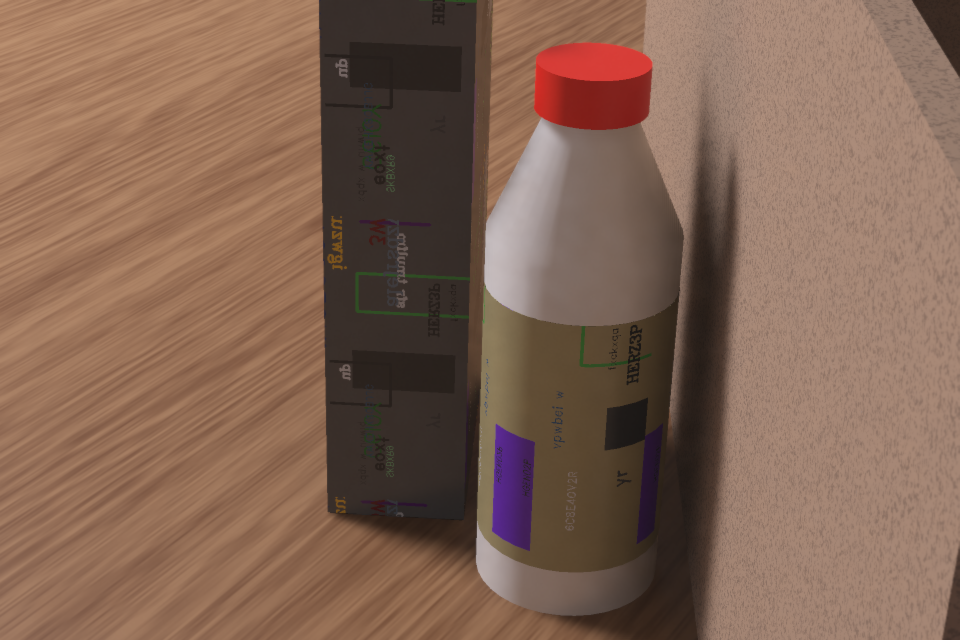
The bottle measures 0.052 m across.
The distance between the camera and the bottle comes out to 0.462 m.
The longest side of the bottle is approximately 0.161 m.
